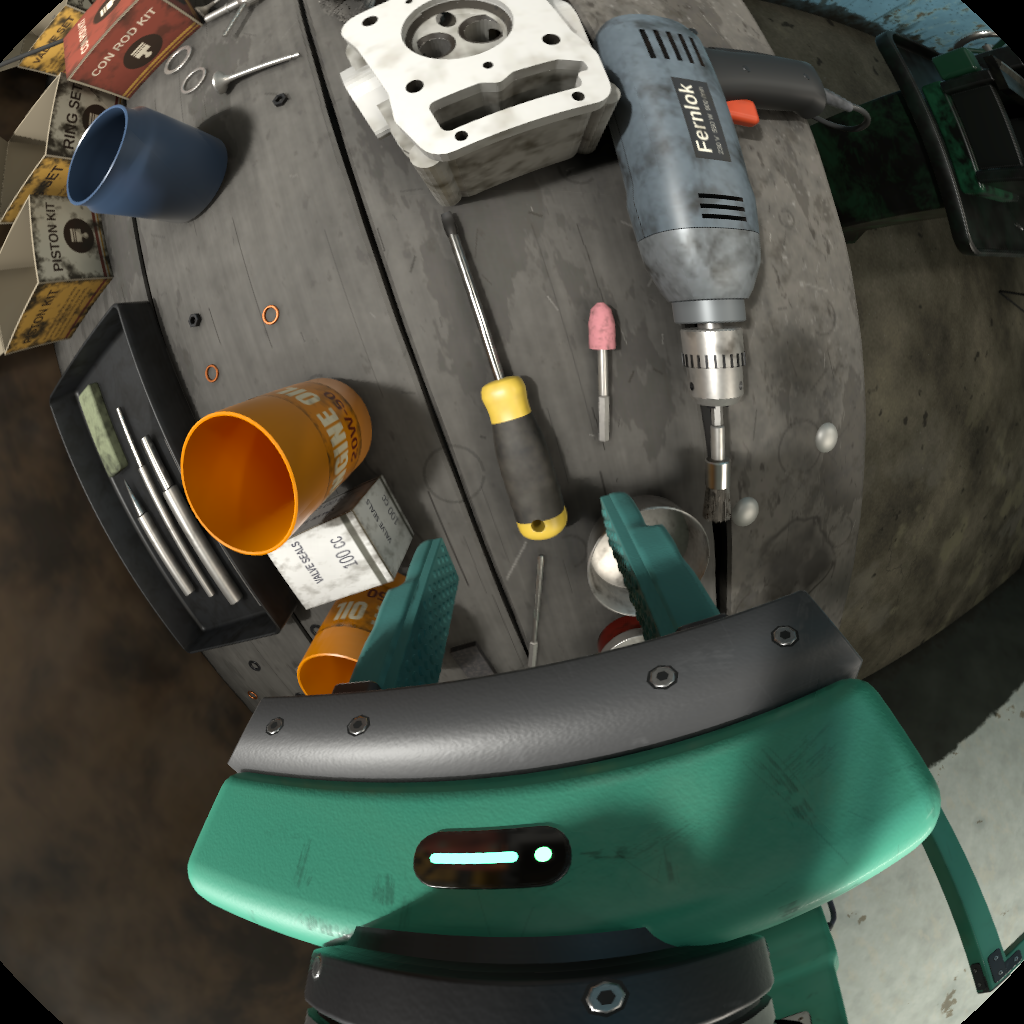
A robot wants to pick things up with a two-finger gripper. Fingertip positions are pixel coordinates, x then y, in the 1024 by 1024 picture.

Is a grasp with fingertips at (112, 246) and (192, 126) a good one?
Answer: No

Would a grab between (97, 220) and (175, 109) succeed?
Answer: Yes

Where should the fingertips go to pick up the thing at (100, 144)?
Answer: [[101, 225], [159, 100]]

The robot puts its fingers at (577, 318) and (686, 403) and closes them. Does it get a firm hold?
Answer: No

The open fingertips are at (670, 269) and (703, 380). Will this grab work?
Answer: No

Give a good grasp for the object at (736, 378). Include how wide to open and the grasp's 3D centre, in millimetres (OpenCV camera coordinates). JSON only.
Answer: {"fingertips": [[647, 318], [741, 406]], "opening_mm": 84, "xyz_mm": [113, -90, 219]}

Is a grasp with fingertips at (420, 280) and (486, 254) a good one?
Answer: No

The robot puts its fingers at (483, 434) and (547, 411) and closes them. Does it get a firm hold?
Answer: Yes

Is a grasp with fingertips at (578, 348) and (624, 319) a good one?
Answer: Yes

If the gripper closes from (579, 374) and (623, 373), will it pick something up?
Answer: Yes

